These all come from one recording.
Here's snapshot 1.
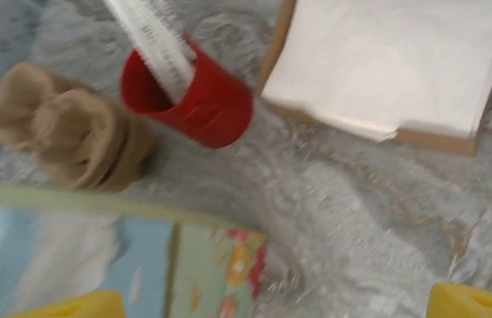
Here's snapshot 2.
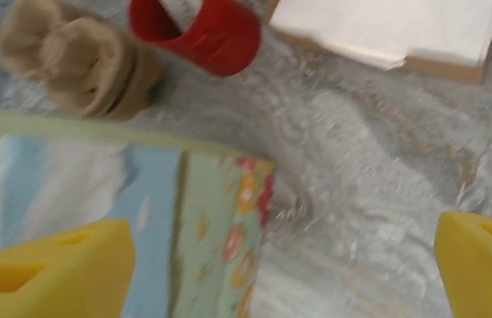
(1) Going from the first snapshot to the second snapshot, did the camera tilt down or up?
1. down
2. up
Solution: 1
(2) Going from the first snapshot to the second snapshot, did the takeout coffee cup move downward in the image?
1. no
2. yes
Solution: 1
